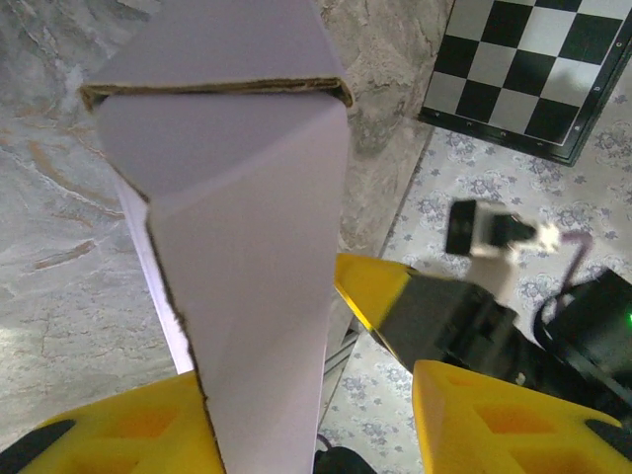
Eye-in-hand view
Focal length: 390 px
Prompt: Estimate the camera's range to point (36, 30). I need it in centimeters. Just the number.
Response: 12.3

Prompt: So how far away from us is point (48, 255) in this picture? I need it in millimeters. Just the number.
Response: 156

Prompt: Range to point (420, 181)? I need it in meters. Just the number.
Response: 0.646

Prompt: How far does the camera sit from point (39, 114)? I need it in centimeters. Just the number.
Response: 13.3

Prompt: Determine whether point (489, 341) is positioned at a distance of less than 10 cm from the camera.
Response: no

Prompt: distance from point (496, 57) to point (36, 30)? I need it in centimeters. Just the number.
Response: 42.8

